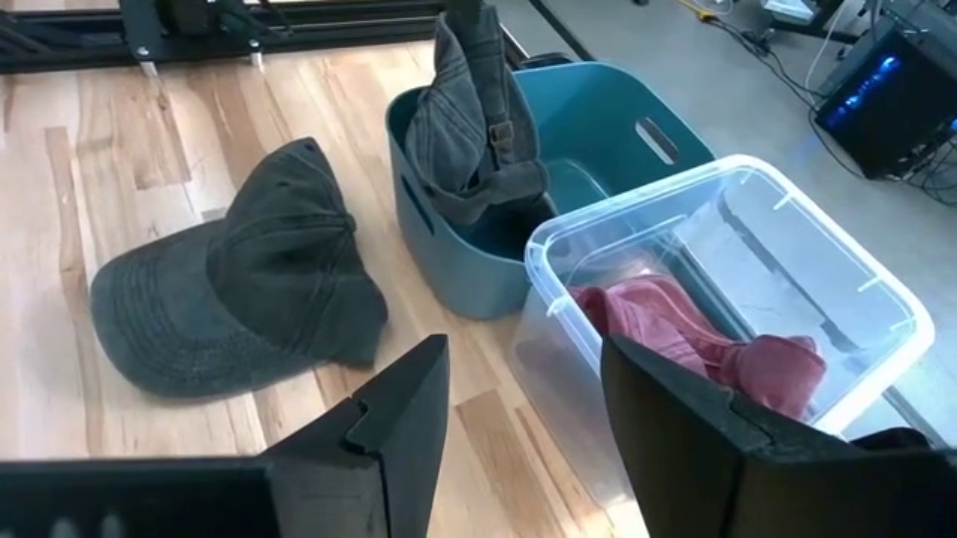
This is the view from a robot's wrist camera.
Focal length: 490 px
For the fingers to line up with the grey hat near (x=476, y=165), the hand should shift 20 mm to the left.
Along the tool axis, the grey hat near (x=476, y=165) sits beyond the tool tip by 259 mm.
